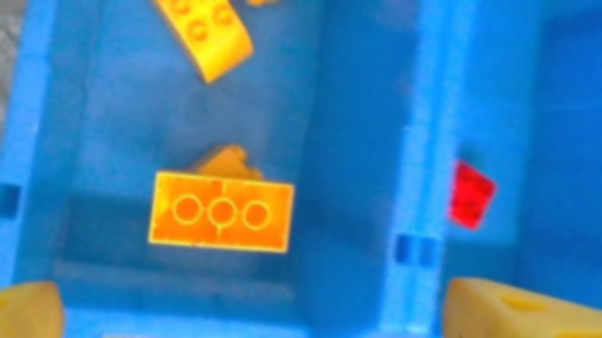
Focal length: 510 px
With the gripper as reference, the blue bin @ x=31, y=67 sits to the left.
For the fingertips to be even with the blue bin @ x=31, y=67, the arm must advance 8.7 cm.
